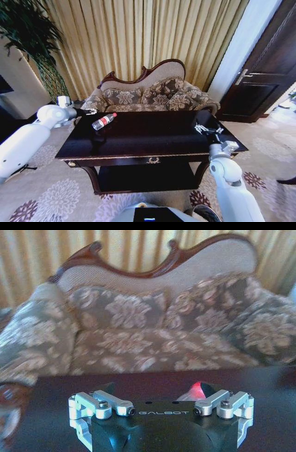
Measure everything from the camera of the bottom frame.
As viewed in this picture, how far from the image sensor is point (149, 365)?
989 millimetres

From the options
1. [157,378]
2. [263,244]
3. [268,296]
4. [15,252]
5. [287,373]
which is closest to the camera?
[157,378]

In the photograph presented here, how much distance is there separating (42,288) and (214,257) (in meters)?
1.304

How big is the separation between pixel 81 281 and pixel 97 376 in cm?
104.7

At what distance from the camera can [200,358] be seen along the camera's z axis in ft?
3.632

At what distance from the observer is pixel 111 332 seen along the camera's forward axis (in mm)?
1222

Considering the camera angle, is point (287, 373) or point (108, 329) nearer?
point (287, 373)

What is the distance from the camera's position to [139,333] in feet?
4.136

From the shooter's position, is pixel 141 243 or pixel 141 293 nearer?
pixel 141 293

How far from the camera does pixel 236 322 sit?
4.362 ft

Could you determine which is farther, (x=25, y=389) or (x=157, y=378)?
(x=25, y=389)

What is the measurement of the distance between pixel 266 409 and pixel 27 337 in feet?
2.843

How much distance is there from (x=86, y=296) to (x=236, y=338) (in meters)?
1.034

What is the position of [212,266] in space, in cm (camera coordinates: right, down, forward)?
(50.4, -61.5, 144.5)

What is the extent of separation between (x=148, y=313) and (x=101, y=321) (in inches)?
13.12

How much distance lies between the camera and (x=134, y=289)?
1395 mm

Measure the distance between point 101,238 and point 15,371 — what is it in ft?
4.995

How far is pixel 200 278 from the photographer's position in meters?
1.431

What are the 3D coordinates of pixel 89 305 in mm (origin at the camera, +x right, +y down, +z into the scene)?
(-381, -240, 1158)

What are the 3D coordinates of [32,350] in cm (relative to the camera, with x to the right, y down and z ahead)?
(-46.1, 2.8, 71.6)

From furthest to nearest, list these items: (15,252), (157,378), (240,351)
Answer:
(15,252) > (240,351) > (157,378)

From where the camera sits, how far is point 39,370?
67.5 cm

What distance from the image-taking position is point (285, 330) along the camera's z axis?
1.066m
